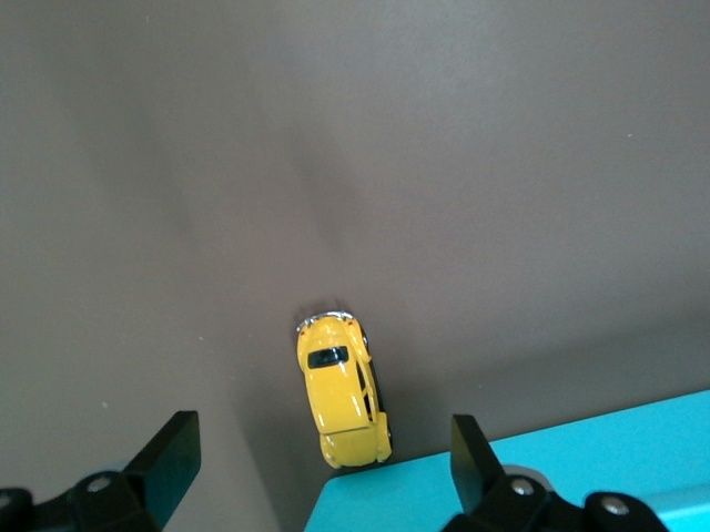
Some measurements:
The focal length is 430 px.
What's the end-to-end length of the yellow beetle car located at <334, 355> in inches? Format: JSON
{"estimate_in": 4.0}
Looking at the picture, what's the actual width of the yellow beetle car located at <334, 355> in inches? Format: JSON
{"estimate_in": 1.8}
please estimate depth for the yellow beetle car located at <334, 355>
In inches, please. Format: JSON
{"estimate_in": 10.5}
